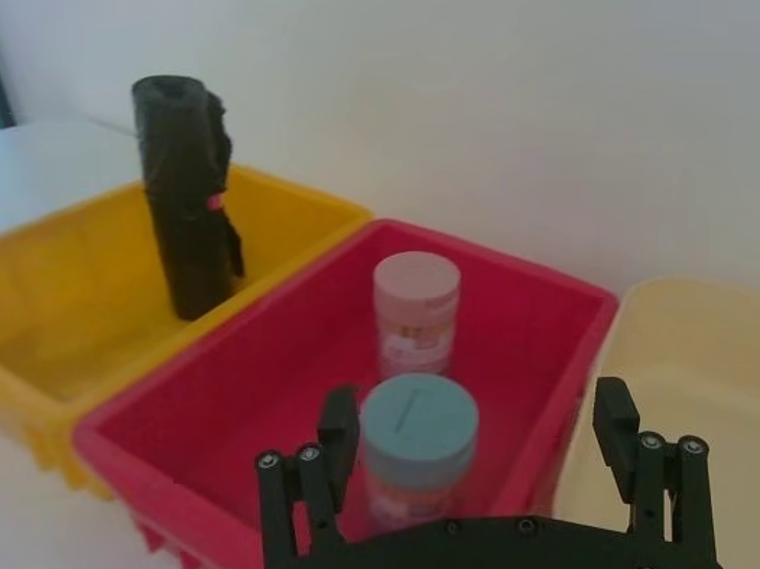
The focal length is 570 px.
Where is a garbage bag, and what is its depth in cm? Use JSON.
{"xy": [184, 202], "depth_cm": 34.9}
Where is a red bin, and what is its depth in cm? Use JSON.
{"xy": [262, 363], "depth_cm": 32.3}
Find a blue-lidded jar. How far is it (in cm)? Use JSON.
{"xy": [412, 449], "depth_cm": 22.4}
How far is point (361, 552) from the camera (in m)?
0.107
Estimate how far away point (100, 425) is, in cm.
23.8
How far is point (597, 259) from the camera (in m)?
0.455
